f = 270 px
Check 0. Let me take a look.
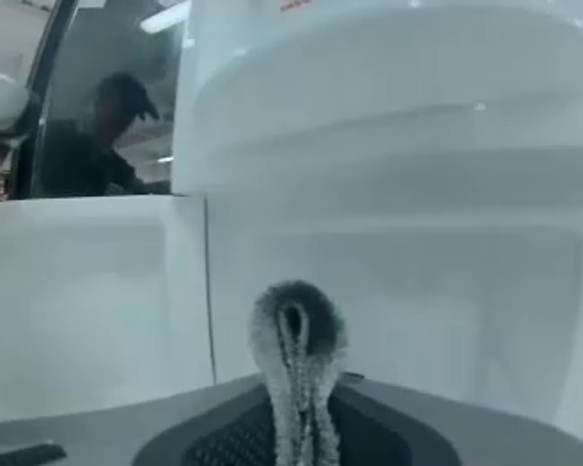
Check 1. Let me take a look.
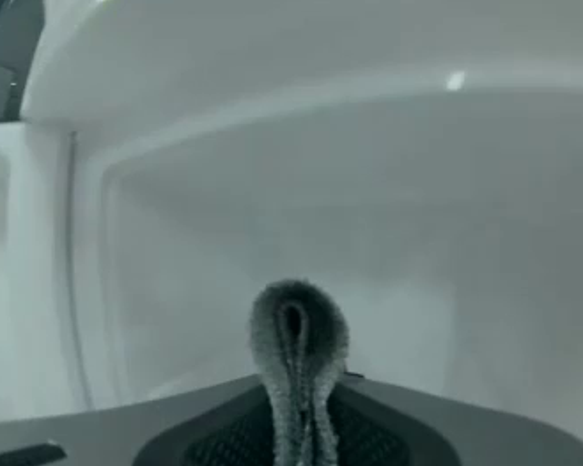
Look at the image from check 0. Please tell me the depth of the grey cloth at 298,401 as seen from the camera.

about 83 mm

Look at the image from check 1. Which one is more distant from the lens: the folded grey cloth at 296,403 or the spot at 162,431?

the folded grey cloth at 296,403

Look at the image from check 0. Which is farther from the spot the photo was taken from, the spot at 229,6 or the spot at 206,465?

the spot at 229,6

